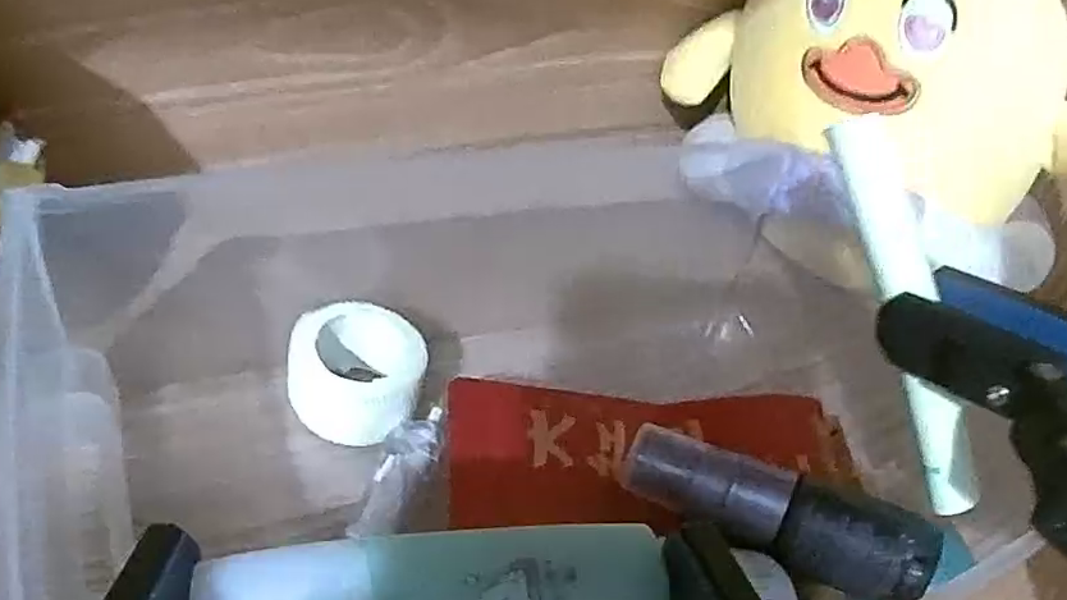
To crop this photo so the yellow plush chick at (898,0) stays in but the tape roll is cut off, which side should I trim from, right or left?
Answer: left
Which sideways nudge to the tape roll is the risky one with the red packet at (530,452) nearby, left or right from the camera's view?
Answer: right
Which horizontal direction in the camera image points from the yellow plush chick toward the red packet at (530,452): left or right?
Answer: left
